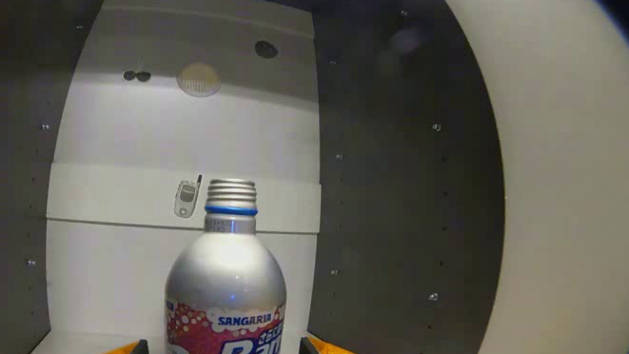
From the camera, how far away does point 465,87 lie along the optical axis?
0.212 meters

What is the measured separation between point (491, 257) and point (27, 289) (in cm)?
39.2

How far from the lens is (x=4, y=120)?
0.135 m

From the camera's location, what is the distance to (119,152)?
0.910 ft

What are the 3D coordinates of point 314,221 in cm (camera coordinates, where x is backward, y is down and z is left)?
(-37.5, 6.2, -0.1)

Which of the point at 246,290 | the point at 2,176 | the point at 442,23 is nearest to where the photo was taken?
the point at 246,290

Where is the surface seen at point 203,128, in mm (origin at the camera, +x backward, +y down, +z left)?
(-333, -66, 126)

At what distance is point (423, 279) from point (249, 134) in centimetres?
26.3

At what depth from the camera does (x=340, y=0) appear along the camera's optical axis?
376mm

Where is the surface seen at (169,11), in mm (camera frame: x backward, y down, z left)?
(-347, -284, 185)

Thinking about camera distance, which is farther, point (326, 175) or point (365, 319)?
point (326, 175)

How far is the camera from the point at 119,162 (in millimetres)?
275

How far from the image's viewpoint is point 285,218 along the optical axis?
0.355 meters

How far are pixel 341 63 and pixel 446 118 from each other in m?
0.194

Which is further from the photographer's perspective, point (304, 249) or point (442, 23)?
point (304, 249)

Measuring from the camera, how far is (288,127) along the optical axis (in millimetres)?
389

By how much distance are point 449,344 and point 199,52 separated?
0.448 metres

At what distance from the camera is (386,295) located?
26.0cm

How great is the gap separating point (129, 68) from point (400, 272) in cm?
39.2

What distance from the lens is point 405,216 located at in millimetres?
262

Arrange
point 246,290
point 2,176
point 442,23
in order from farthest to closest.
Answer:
point 442,23 → point 2,176 → point 246,290

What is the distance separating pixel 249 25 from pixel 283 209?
31.5cm

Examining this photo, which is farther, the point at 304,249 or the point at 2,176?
the point at 304,249
